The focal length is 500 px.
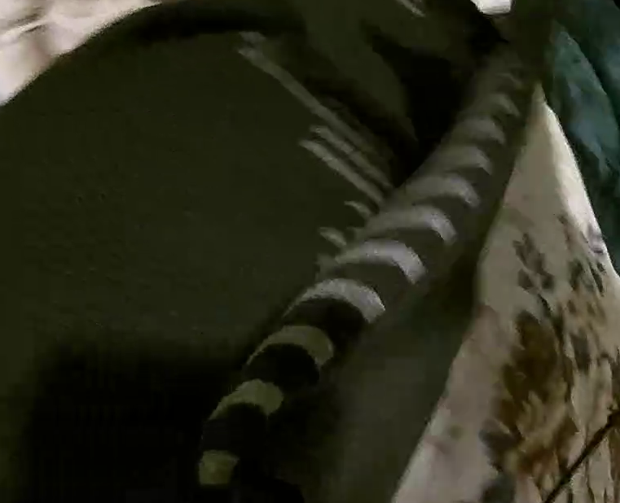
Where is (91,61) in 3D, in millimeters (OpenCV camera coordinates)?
(-112, -106, 237)

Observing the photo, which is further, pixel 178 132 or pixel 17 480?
pixel 178 132

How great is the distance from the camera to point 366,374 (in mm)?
267

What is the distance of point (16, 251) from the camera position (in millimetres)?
186

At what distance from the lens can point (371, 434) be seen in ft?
0.85

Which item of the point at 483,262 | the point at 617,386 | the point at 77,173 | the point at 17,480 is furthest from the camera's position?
the point at 617,386

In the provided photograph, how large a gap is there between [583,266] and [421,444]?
1.048ft

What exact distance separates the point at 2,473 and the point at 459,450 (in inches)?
10.34

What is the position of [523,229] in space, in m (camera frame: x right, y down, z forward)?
(0.192, -0.024, 0.417)

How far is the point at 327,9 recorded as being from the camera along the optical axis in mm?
364

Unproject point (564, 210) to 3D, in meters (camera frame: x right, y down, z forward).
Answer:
(0.275, -0.050, 0.486)

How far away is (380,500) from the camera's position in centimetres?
25.0

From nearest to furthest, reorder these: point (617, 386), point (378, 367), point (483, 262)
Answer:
1. point (378, 367)
2. point (483, 262)
3. point (617, 386)

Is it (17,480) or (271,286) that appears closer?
(17,480)

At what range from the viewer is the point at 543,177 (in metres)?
0.48

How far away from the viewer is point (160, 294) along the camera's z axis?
21.7 cm

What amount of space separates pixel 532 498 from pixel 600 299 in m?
0.25

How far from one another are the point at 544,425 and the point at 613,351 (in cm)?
19.1

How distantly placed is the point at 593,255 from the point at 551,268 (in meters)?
0.12

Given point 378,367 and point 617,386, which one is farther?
point 617,386

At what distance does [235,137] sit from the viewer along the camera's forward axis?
0.27m

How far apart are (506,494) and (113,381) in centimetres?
28.4

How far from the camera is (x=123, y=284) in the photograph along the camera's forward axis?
209mm
